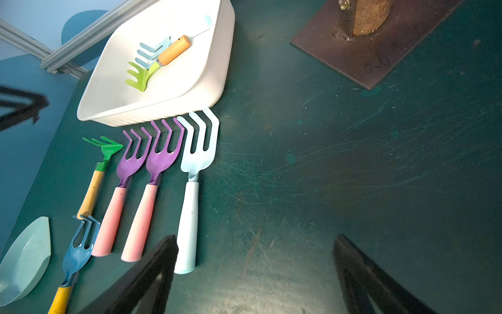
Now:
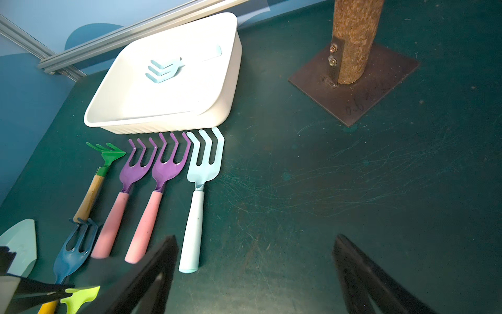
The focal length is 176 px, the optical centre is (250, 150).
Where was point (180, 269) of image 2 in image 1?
[176, 269]
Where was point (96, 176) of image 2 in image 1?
[96, 171]
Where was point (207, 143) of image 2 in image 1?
[201, 127]
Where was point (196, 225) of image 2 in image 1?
[190, 220]
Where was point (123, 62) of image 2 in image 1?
[112, 49]
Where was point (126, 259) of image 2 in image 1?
[122, 257]
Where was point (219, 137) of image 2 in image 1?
[213, 119]
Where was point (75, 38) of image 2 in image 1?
[68, 31]
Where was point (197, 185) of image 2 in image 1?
[190, 175]
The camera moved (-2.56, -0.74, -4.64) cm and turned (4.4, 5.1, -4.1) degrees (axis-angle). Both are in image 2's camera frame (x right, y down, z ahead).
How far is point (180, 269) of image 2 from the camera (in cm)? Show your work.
Match in image 1: (176, 269)
Lens distortion: small, but non-square pixels can throw off triangulation
Depth by eye ≈ 24.0 cm
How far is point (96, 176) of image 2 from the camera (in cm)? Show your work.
Match in image 1: (96, 171)
Lens distortion: small
Corrected for the turn = (96, 171) rotated by (-4.4, -5.1, 4.1) degrees = (62, 175)
Disparity in x = 62 - 96 = -34 px
Pixels from centre = 62 - 250 = -188 px
Depth = (focal length · move right - pixels from centre · move ahead) / disparity = (176 · (-2.56) - (-188) · (-4.64)) / (-34) = (-450.56 - 872.32) / (-34) = -1322.88 / (-34) = 38.9 cm
